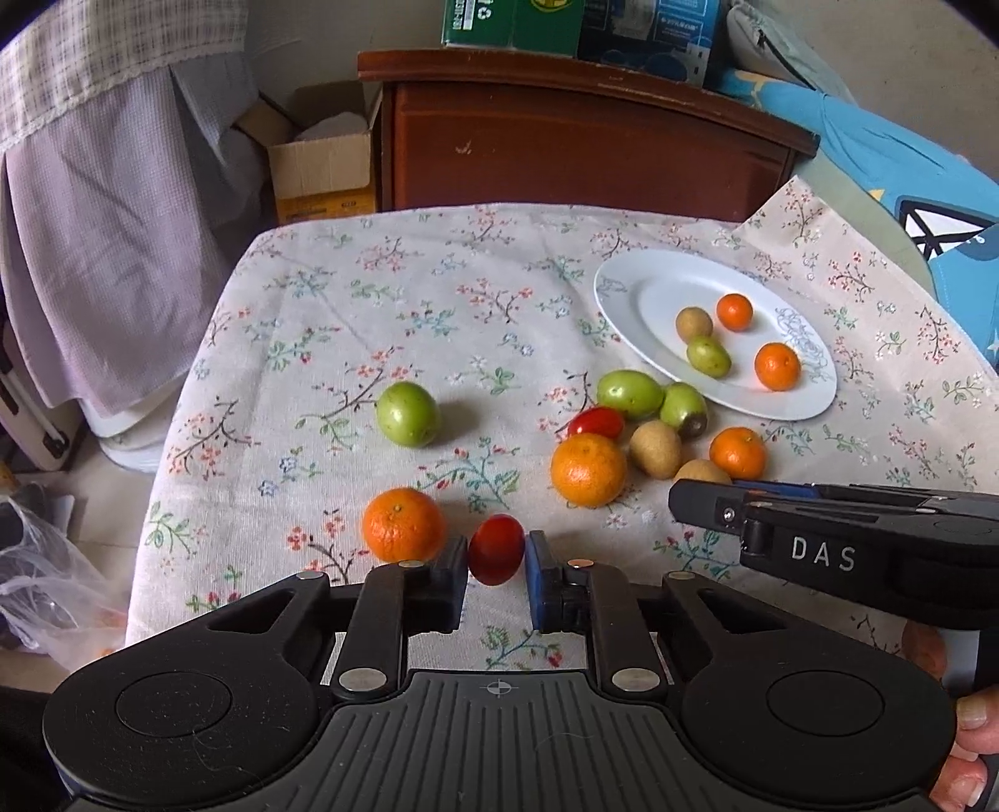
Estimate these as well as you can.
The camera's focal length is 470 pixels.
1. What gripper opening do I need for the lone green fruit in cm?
3.3
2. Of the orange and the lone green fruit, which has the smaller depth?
orange
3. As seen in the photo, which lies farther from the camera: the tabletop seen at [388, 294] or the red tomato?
tabletop
